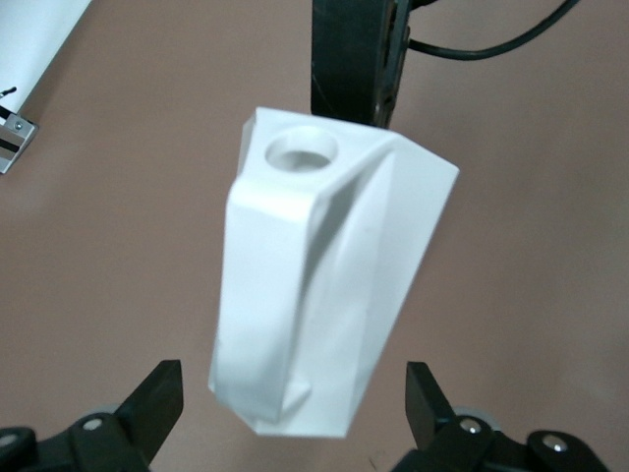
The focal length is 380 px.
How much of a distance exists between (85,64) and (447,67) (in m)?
0.529

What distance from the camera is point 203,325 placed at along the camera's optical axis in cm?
52.1

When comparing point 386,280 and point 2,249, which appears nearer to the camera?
point 386,280

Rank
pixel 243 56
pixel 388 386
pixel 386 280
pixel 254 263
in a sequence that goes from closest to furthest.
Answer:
pixel 254 263, pixel 386 280, pixel 388 386, pixel 243 56

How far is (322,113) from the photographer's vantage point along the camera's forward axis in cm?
19.4

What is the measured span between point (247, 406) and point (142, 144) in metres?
0.493

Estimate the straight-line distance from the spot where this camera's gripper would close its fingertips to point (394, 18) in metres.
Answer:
0.171

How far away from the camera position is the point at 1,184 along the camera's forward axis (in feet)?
1.762

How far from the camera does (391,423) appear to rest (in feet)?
1.678

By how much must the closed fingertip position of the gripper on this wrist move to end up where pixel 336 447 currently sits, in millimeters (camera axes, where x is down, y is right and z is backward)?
(217, 36, -344)

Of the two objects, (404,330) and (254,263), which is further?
(404,330)

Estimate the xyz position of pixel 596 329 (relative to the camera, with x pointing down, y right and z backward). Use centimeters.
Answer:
(12.4, 38.5, -52.2)

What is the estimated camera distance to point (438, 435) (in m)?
0.103

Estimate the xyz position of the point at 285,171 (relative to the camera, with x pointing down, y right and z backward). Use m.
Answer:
(-0.023, -0.011, -0.128)

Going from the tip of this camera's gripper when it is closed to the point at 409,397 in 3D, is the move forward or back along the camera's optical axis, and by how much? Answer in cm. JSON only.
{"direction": "back", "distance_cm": 1.9}

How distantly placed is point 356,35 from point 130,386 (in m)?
0.527

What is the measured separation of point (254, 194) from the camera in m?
0.119

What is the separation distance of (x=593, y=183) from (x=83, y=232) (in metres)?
0.726

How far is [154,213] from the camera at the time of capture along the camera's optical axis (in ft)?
1.751

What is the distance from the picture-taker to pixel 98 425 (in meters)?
0.103

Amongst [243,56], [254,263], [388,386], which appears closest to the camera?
[254,263]

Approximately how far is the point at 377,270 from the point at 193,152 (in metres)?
0.461

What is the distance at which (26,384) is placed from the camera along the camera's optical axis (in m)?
0.513

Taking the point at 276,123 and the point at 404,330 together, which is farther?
the point at 404,330

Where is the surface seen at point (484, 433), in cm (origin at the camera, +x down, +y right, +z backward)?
(5.2, 4.4, -10.1)

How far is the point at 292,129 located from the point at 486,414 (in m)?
0.523

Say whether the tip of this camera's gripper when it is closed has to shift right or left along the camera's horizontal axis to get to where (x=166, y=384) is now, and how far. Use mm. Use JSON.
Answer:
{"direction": "left", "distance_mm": 43}
